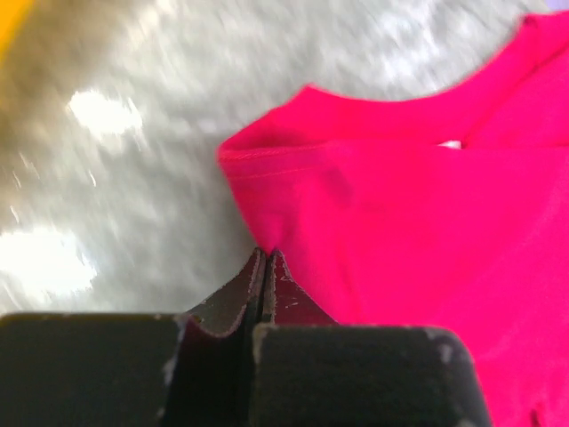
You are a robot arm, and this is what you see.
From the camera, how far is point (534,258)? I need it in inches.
8.7
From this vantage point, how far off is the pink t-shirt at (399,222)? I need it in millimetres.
188
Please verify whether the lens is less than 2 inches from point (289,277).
Nope.
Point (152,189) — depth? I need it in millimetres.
153
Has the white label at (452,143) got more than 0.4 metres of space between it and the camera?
Nope.
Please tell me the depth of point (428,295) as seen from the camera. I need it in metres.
0.201
